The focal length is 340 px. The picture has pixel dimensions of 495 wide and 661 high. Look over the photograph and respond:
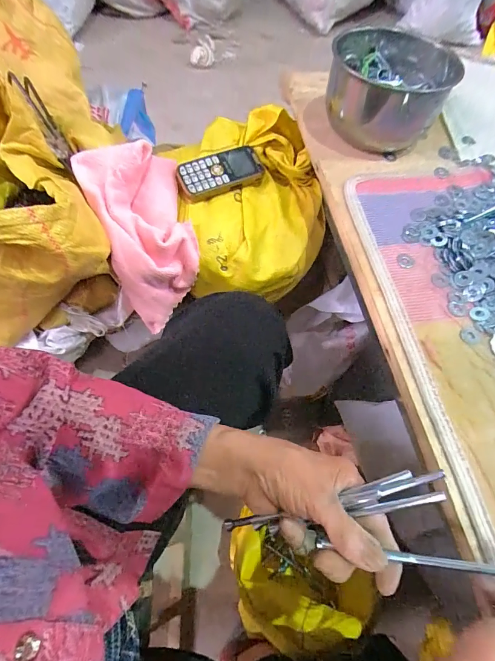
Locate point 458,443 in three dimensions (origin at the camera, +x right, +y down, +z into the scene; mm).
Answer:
(183, 98, 288)

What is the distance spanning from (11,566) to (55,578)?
0.115ft

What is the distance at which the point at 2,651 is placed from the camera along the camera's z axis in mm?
179

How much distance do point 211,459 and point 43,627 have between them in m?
0.137

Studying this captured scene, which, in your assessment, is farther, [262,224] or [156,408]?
[262,224]

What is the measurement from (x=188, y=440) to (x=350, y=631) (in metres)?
0.358

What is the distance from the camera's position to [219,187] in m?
0.503

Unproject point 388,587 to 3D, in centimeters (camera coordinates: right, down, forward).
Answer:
(9.6, 17.5, 22.7)

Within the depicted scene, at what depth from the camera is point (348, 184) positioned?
0.442 m

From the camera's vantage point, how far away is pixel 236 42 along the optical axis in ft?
5.105

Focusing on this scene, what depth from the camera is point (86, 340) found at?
57.7cm

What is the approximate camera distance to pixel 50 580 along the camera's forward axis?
22.0cm

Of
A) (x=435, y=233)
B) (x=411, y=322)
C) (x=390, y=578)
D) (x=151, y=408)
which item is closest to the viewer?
(x=390, y=578)

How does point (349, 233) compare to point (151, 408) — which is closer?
point (151, 408)

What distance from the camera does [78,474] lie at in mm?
294

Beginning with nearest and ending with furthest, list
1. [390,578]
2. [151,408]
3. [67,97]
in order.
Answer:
1. [390,578]
2. [151,408]
3. [67,97]

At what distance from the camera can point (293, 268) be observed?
49.6 cm

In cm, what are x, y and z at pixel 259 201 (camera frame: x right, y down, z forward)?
(1.8, -19.6, 51.9)

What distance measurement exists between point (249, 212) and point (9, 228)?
30.9 cm

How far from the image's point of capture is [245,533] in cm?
52.6

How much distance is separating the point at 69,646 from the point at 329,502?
180 millimetres

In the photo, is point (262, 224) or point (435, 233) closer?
point (435, 233)

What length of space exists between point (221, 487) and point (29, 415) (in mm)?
163
